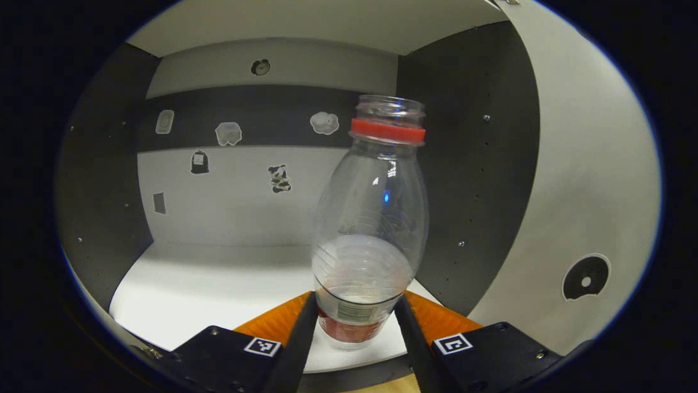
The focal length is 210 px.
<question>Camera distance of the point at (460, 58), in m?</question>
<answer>In this image, the depth of the point at (460, 58) is roughly 0.173 m.</answer>
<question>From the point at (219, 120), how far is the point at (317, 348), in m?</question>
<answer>The point at (219, 120) and the point at (317, 348) sit about 0.388 m from each other.</answer>
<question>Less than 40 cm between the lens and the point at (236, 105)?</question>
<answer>yep</answer>
